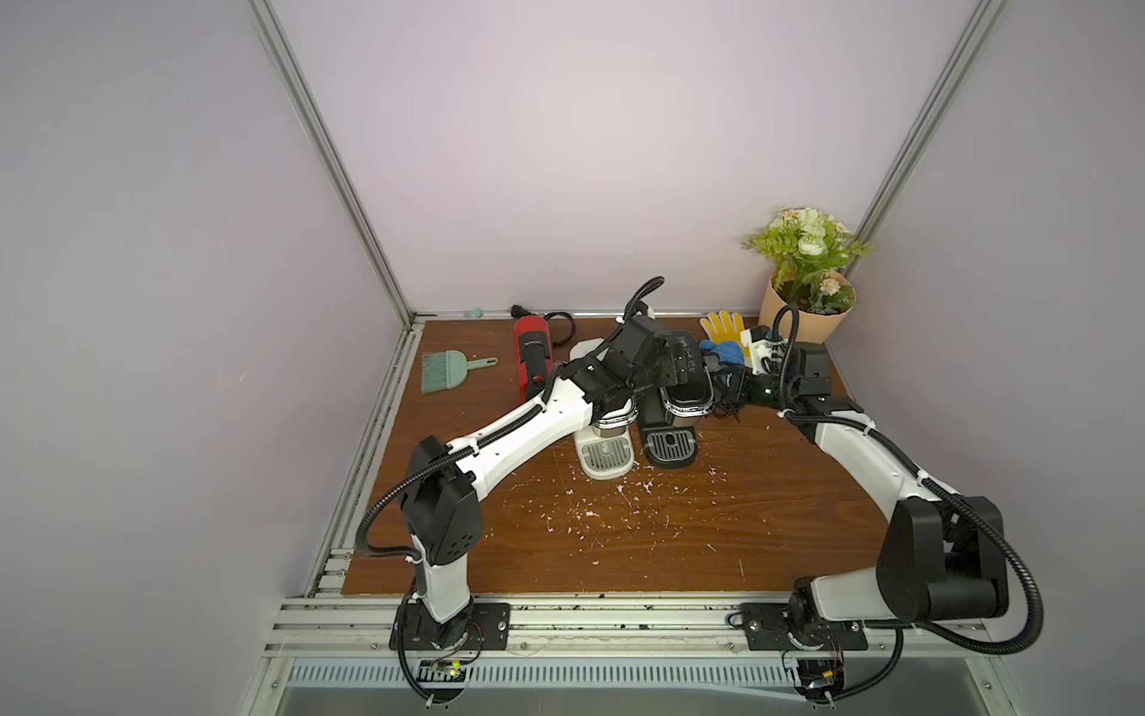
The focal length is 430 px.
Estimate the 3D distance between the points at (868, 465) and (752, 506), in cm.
40.6
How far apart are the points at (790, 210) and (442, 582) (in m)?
0.958
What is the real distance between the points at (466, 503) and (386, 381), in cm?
83.4
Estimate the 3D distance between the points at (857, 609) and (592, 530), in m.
0.453
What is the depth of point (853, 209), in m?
1.008
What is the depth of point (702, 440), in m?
0.980
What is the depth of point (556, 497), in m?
0.899
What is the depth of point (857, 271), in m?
1.098
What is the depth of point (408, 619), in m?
0.755
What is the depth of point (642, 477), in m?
0.928
